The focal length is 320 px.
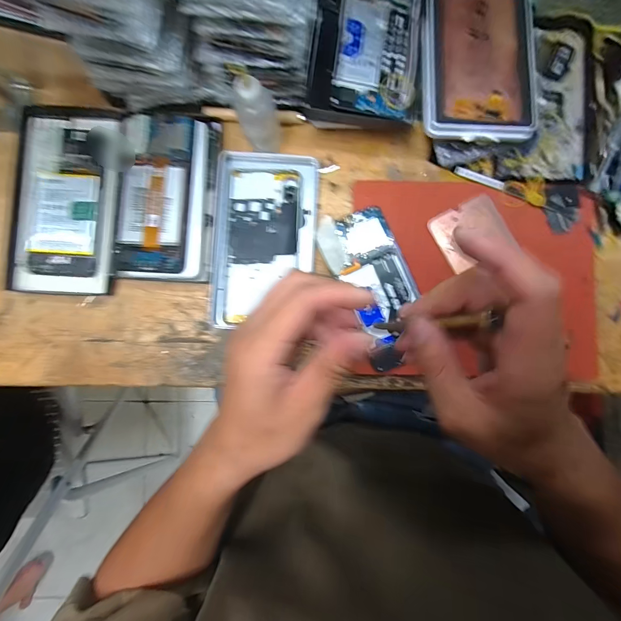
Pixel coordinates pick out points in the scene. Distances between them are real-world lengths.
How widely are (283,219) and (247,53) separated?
14.1 cm

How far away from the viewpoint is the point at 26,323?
1.092ft

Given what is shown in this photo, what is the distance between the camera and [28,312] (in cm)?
33.5

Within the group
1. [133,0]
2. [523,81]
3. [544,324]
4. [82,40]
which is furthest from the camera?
[523,81]

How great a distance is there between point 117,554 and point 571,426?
14.24 inches

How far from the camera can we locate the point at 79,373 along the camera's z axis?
329 millimetres

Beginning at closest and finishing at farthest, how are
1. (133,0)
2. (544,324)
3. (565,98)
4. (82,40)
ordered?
(544,324)
(133,0)
(82,40)
(565,98)

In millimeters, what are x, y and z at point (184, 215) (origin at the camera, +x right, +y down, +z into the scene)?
(-125, -95, 323)

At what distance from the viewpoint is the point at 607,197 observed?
0.331m

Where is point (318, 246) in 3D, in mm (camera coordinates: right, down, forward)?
(8, -65, 331)

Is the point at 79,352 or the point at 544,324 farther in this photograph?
the point at 79,352

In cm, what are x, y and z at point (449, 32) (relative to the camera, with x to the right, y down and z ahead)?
(13.1, -26.2, 30.6)

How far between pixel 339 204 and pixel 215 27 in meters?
0.177

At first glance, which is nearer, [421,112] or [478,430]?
[478,430]

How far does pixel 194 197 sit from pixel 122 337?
6.36 inches

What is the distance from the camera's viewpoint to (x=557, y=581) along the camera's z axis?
21.9 cm

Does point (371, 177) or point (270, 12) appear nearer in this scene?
point (270, 12)

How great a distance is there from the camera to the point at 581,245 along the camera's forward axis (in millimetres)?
339

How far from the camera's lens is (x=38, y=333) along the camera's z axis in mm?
333

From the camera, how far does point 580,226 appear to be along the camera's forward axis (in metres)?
0.339

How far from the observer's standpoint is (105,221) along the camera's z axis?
327 millimetres

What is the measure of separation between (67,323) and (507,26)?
1.725ft

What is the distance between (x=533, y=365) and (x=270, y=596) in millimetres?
234
